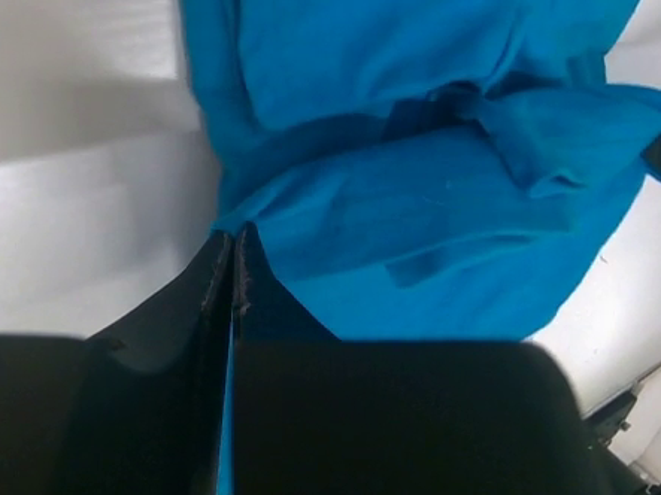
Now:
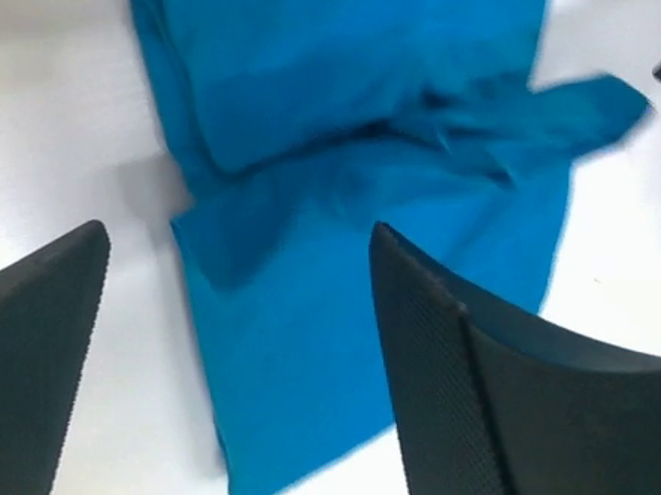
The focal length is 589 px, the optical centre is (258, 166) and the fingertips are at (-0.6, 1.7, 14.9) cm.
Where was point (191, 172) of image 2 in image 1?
[219, 125]
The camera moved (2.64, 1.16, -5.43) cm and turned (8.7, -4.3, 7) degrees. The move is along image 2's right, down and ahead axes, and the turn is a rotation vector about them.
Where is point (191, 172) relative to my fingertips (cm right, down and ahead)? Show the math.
Match in image 1: (219, 125)
Lens distortion: small
Without the rotation = (219, 125) rotated by (-8.7, 4.3, -7) degrees = (264, 217)
Shift in x = 264 - 191 = 73 px
Pixels from centre = 264 - 258 = 6 px
Depth = (focal length · move right - pixels from centre · move ahead) / shift = (589 · 2.64 - 6 · (-5.43)) / 73 = (1554.96 - (-32.58)) / 73 = 1587.54 / 73 = 21.7 cm
Right of the camera = (x - centre x) · depth / focal length = (191 - 258) · 21.7 / 589 = -2.5 cm
Down from the camera = (y - centre y) · depth / focal length = (172 - 166) · 21.7 / 589 = 0.2 cm
From the fingertips = (right, down, depth) - fingertips = (-2.5, 0.2, 21.7) - (-0.6, 1.7, 14.9) = (-1.9, -1.5, 6.8) cm
Is that point where the fingertips would close? no
